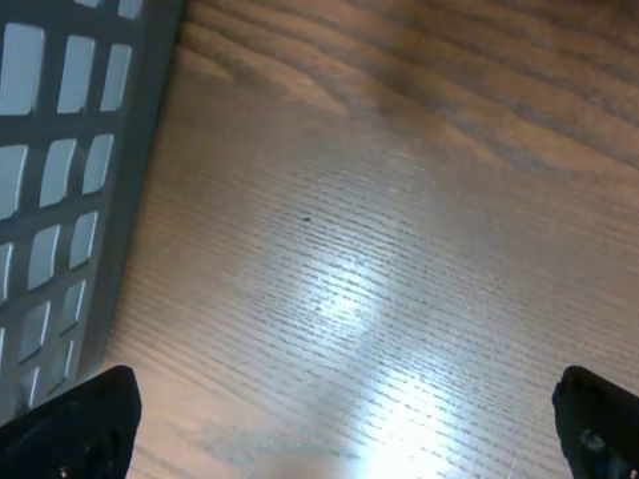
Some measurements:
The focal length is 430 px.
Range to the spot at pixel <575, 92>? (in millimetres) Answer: Approx. 174 millimetres.
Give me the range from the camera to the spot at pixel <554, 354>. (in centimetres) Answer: Approx. 20 centimetres.
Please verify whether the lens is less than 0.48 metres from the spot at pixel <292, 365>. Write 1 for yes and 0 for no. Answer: 1
